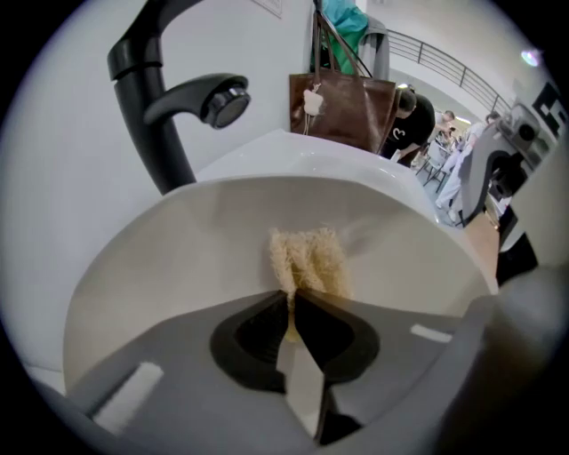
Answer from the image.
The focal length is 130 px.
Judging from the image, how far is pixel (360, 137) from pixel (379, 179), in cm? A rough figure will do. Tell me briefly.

distance from pixel (360, 137) to pixel (379, 179) is roughly 23 cm

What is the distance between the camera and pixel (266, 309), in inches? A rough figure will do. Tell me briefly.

From where the picture was taken, pixel (266, 309) is about 3 in away.

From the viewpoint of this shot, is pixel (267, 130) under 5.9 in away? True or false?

False

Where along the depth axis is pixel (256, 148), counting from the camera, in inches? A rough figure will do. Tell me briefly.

Along the camera's viewing axis, pixel (256, 148) is 10 in out.

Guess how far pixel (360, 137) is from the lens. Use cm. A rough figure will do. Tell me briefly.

Seen from the camera, pixel (360, 137) lies at a depth of 36 cm.

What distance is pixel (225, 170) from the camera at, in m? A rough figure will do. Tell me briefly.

Relative to the camera, pixel (225, 170) sits at a depth of 0.20 m.

